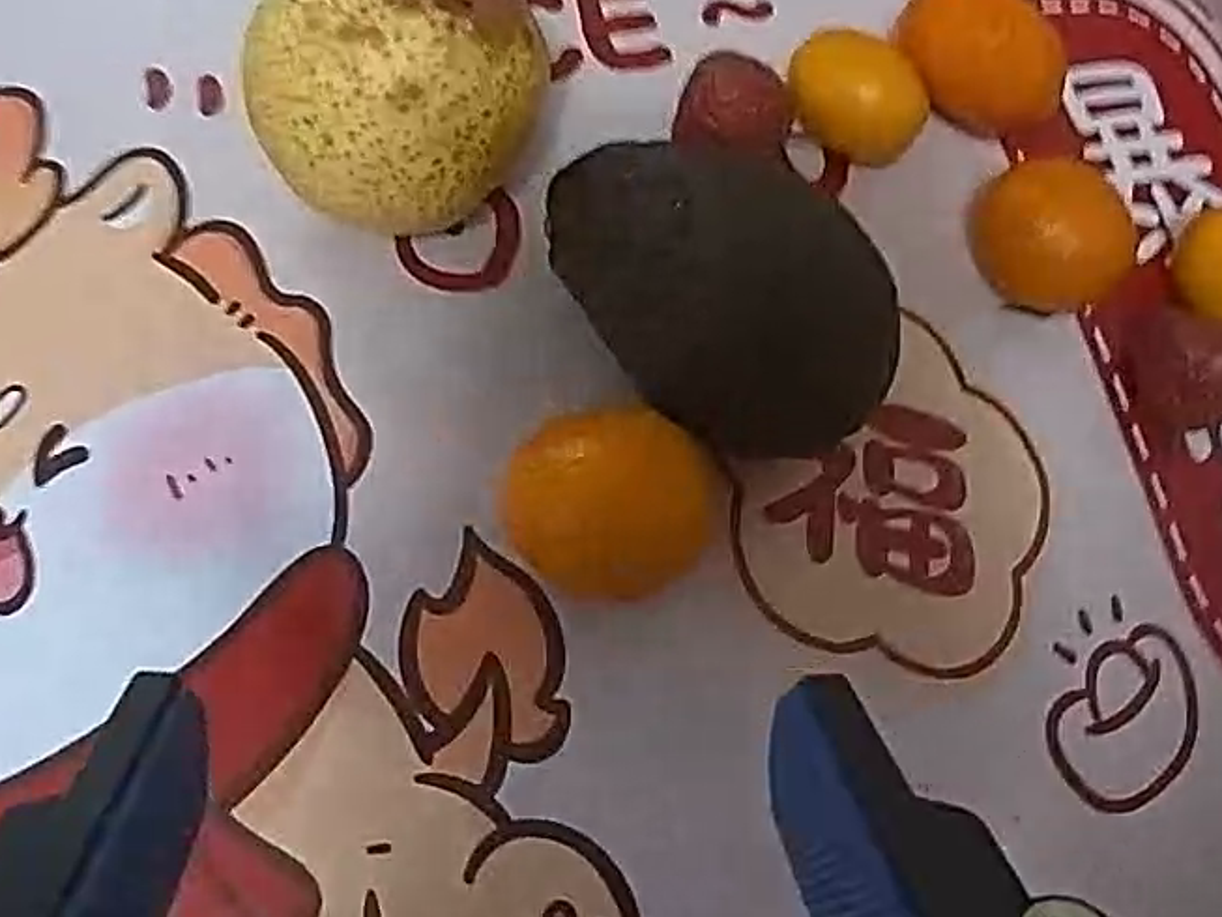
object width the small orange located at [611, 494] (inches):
1.6
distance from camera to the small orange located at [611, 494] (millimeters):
210
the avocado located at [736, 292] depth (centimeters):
20.9
